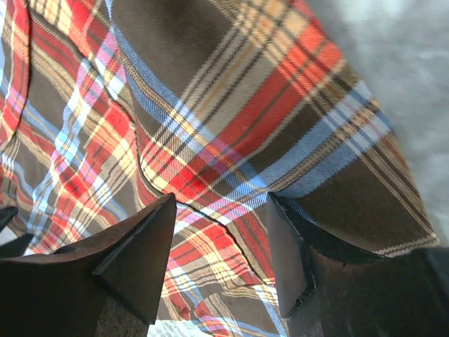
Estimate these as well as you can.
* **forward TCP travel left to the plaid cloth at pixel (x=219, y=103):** 18 millimeters
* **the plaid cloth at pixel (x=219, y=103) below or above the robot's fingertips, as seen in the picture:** above
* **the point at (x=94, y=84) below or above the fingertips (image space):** above
